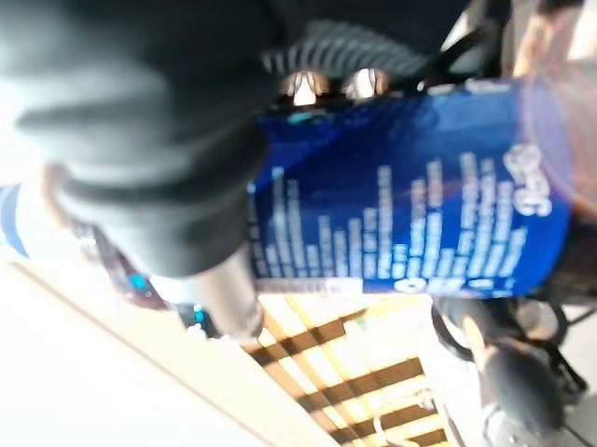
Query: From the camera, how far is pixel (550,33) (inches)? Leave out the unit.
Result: 4.5
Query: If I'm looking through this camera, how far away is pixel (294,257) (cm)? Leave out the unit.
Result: 9.6
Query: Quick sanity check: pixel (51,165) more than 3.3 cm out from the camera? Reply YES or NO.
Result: YES
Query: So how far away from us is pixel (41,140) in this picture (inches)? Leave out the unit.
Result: 2.1
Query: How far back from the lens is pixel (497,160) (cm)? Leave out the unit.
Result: 7.2
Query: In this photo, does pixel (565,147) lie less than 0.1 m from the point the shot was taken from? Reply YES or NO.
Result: YES
